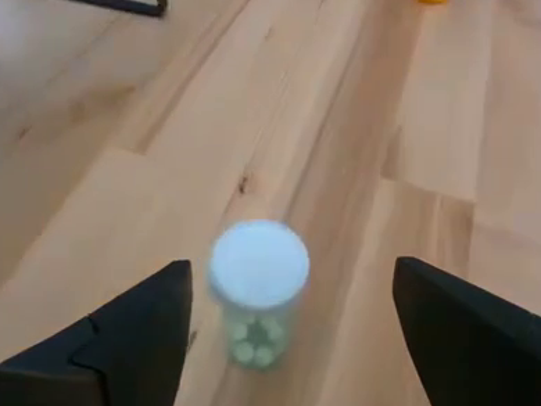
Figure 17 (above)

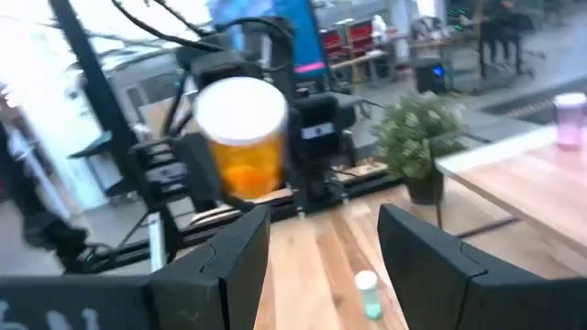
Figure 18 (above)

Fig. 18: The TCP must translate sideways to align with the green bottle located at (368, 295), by 3.2 in right.
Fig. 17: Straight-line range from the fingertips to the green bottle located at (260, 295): 0.4 in.
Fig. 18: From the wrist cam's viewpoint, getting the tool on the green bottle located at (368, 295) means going down.
